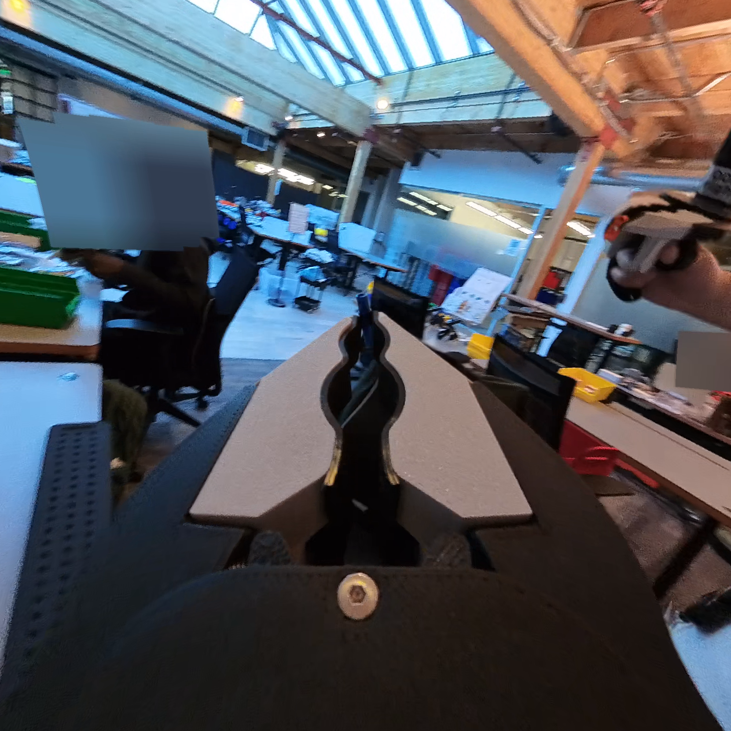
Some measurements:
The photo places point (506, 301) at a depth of 3817mm.
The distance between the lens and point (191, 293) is 1407mm.
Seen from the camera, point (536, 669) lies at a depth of 45mm.
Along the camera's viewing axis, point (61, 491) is 598mm out.
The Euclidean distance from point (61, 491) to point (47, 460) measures 88mm.
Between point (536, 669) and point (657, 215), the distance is 397mm.
